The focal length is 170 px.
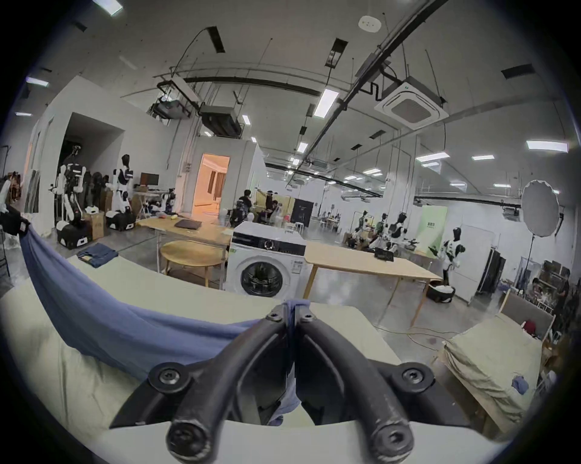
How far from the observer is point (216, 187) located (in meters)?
6.195

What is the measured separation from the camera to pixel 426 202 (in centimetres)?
668.0

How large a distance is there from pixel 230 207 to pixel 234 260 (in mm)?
5040

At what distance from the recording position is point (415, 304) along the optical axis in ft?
7.672

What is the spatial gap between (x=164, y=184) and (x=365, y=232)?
752.1 centimetres

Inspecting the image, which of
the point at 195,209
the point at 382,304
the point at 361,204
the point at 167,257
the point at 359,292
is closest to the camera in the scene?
the point at 167,257

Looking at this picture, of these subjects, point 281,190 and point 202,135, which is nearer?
point 202,135

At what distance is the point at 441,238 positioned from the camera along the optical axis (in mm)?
3202

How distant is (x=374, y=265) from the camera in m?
1.573

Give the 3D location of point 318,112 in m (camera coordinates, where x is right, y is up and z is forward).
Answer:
(0.655, 2.825, 3.394)

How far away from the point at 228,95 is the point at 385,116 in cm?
604.5

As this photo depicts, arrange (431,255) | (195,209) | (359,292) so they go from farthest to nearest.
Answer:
(195,209)
(431,255)
(359,292)

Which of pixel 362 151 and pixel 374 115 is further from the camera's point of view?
pixel 362 151

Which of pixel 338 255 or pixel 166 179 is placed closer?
pixel 338 255

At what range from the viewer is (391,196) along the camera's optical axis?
18.609 ft

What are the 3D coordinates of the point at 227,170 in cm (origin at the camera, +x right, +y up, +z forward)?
(-225.4, 219.8, 565.1)

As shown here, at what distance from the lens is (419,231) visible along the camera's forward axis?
160.59 inches

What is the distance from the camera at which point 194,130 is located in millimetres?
4844

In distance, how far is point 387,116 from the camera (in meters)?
4.595

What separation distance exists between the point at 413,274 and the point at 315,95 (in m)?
3.753

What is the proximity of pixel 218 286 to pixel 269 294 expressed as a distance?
34.37 inches

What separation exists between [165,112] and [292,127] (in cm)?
573.3

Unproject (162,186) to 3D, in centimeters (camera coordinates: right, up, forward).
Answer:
(-435.8, 155.2, 471.0)
